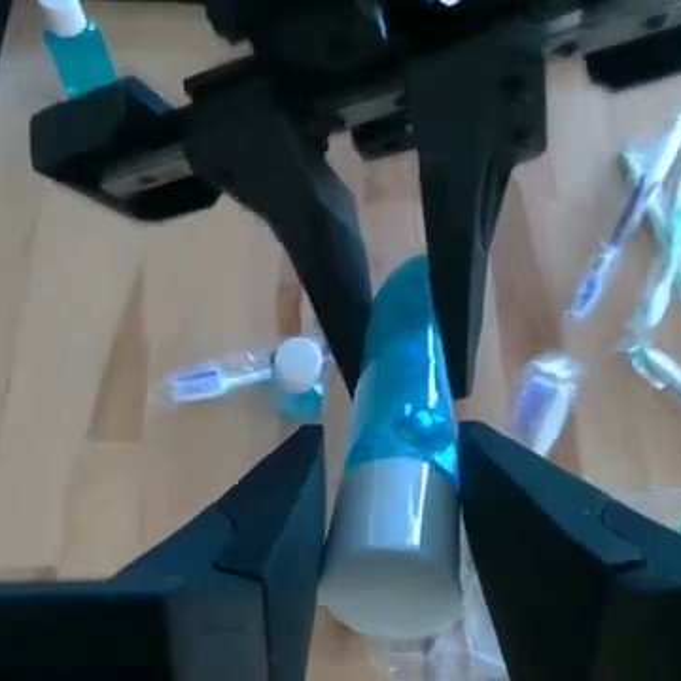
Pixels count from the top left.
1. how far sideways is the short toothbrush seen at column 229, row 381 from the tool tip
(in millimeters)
79mm to the left.
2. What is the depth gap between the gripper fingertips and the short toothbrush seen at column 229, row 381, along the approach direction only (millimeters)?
Roughly 244mm.
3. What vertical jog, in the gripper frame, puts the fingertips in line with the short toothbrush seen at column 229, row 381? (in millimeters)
99mm down.
